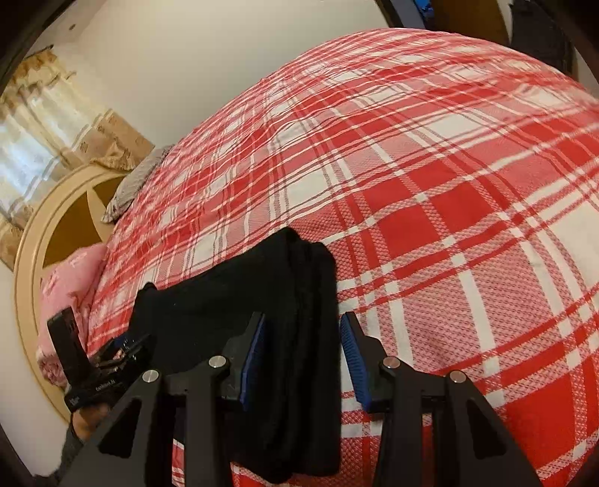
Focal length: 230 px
proximity winner the surface at (406, 281) vs the surface at (153, 254) ... the surface at (406, 281)
the surface at (303, 103) depth ... 38.4 cm
farther from lens, the surface at (375, 73) or the surface at (457, 191) ... the surface at (375, 73)
the surface at (246, 231) distance from lens ... 25.0 cm
the surface at (242, 377) distance to camera ... 7.0 cm
the surface at (375, 73) ↔ the surface at (303, 103) distance ... 16.2 cm
